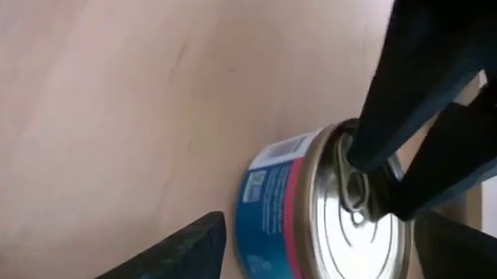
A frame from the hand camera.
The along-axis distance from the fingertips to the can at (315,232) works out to 0.010 meters.
